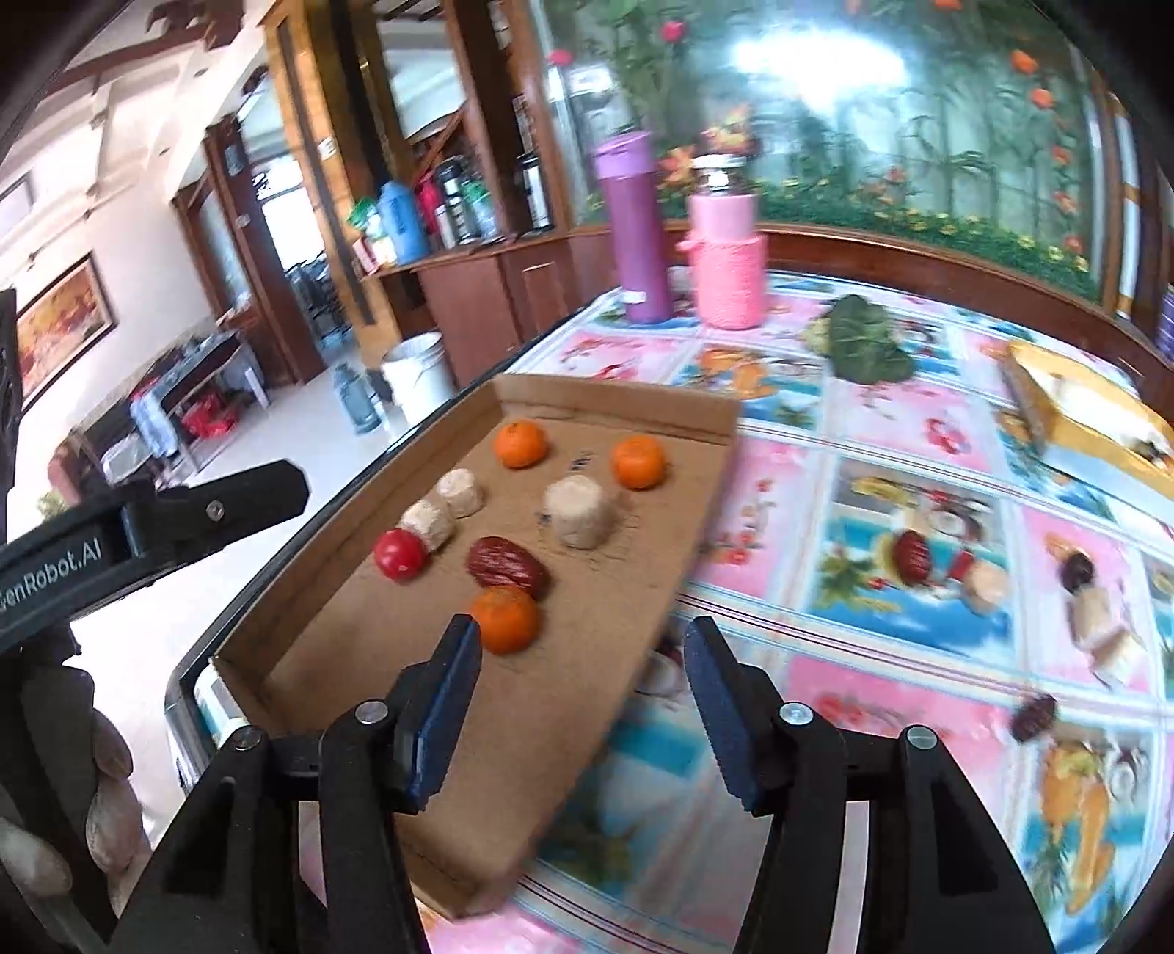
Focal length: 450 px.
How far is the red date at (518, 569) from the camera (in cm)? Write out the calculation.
Actual size ≈ 4.6 cm
Endpoints: (466, 555), (551, 578)
Size in pixels = sqrt((551 - 466)^2 + (578 - 555)^2) = 88 px
Distance from the camera = focal length * actual size / size in pixels = 450 * 4.6 / 88 = 23.5 cm
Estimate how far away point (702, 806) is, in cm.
13.9
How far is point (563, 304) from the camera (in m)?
1.467
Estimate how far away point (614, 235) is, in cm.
42.6
